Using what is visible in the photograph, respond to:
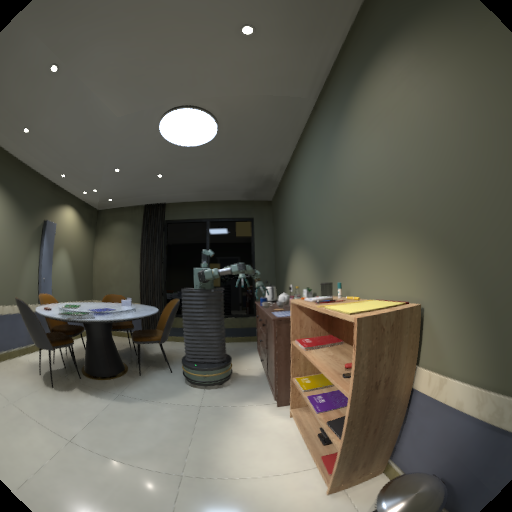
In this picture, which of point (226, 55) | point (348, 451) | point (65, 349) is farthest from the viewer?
point (65, 349)

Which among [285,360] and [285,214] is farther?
[285,214]

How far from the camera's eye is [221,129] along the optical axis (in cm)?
180.3

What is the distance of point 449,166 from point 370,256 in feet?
2.050

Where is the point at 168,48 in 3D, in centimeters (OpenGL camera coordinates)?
(-59.8, 141.9, -78.4)

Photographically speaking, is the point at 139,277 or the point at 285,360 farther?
the point at 139,277

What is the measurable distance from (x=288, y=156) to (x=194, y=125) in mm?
1226

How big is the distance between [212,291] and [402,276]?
1.616m

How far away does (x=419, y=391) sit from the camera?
50.3 cm

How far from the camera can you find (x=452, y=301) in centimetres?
44.8

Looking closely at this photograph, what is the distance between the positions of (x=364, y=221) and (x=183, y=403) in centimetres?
195.0

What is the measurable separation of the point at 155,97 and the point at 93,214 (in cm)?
326.2

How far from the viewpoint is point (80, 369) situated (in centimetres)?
151.7

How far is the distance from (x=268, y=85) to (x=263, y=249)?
2.722 m

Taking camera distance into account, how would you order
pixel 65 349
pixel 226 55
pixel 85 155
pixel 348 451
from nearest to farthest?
pixel 348 451 < pixel 226 55 < pixel 85 155 < pixel 65 349

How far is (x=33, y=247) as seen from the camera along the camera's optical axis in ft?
5.513

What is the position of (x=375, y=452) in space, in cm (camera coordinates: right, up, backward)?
(52.3, -86.1, -48.4)

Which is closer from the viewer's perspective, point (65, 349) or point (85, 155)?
point (85, 155)

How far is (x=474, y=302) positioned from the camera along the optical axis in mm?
355

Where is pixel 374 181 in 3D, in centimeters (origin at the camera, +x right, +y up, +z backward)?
(60.5, 38.0, -87.7)

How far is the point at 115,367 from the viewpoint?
167.0 centimetres

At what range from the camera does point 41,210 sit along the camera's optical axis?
5.900 ft

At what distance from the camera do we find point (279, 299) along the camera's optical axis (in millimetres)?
2276
